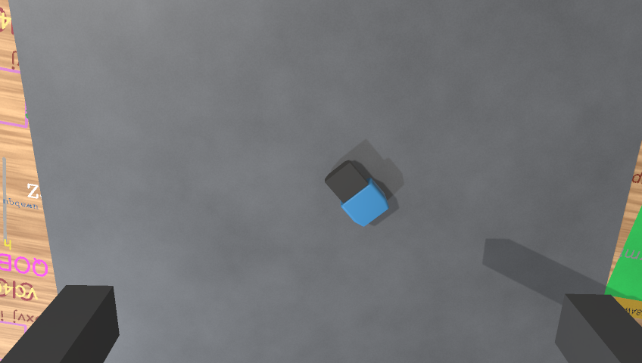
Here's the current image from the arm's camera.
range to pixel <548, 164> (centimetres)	31.4
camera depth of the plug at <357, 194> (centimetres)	30.8
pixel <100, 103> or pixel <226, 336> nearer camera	pixel <100, 103>
